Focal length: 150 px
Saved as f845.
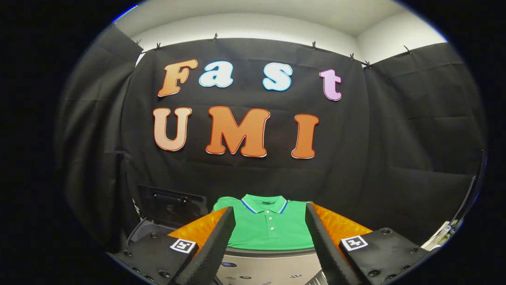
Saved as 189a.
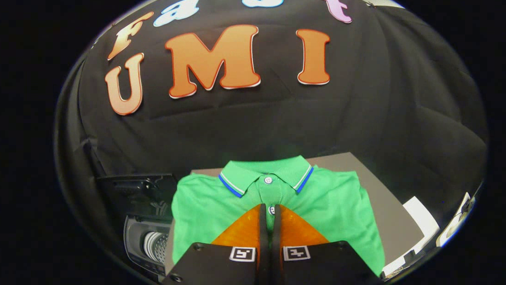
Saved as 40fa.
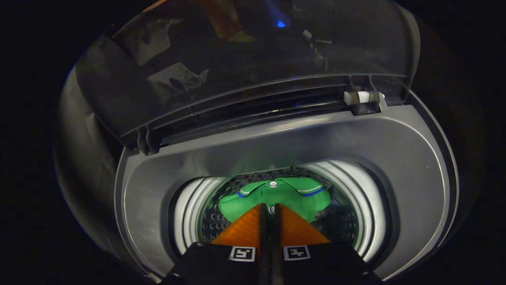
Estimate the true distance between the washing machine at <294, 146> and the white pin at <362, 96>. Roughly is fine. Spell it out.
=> Seven centimetres.
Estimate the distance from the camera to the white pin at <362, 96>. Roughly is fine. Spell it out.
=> Nine centimetres.
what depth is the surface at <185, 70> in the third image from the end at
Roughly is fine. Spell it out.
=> Ninety-four centimetres.
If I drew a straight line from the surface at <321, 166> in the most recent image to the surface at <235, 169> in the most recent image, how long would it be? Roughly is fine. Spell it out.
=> Eight centimetres.
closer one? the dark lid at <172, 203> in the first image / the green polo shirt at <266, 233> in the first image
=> The green polo shirt.
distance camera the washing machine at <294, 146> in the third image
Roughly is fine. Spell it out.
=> Twelve centimetres.
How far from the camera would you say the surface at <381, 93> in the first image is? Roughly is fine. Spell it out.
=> Eighty-five centimetres.
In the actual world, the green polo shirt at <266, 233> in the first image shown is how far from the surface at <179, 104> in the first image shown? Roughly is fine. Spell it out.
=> Ninety-nine centimetres.
